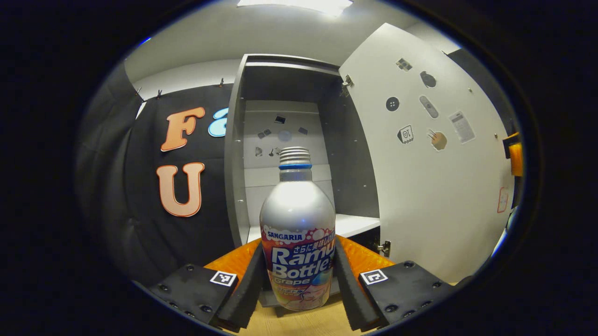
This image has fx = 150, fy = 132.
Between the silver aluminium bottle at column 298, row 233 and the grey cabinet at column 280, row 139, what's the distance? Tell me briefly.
They're about 55.3 cm apart.
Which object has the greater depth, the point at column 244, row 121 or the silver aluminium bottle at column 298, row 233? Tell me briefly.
That would be the point at column 244, row 121.
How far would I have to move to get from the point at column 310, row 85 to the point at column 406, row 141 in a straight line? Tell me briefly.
Around 45.5 cm, point to point.
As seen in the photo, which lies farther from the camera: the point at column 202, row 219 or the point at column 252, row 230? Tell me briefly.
Probably the point at column 202, row 219.
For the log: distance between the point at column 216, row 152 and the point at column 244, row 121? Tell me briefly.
roughly 24.6 cm
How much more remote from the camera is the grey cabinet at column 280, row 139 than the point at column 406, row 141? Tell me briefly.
By about 35.0 cm.
